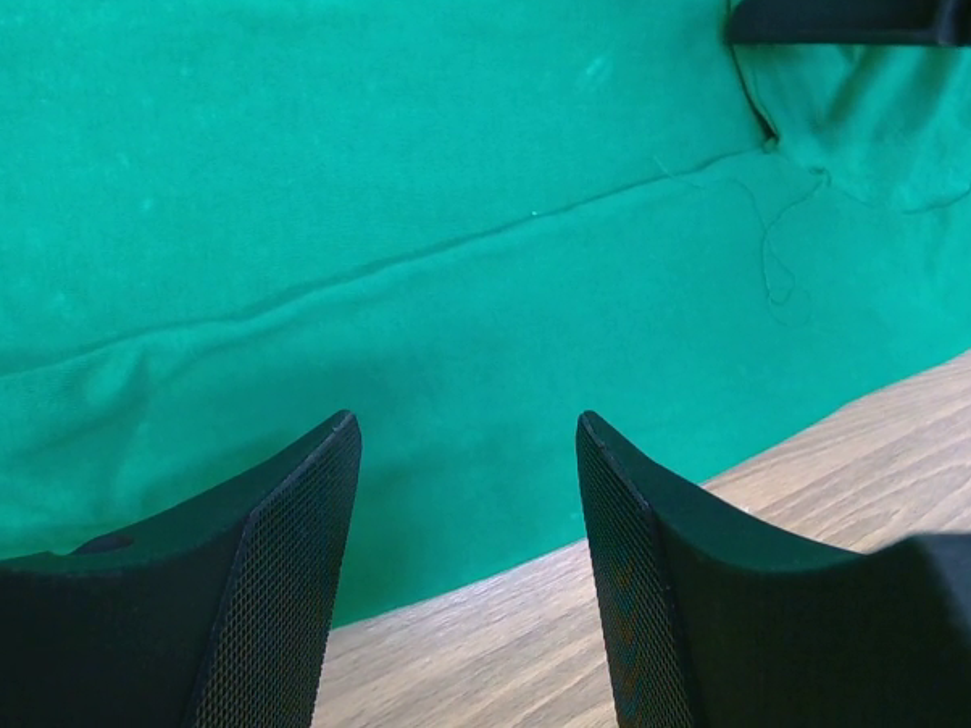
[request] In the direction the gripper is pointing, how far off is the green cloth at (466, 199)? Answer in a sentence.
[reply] Projected onto the approach axis, the distance from the fingertips to the green cloth comes to 8.6 centimetres.
